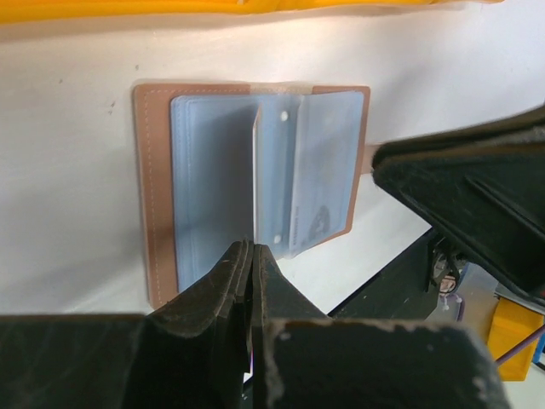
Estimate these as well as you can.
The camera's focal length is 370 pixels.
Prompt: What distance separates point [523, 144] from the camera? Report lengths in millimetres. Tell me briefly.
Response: From the lens, point [523, 144] is about 147 mm away.

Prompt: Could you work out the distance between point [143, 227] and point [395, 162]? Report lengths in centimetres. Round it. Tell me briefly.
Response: As the crow flies, point [143, 227] to point [395, 162] is 11 cm.

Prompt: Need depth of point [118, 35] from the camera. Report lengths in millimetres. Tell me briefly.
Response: Seen from the camera, point [118, 35] lies at a depth of 132 mm.

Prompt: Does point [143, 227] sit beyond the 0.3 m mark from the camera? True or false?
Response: false

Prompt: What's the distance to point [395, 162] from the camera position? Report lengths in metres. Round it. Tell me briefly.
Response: The depth of point [395, 162] is 0.16 m.

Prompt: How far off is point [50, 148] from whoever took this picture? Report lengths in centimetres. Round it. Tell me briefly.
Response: In this image, the depth of point [50, 148] is roughly 13 cm.

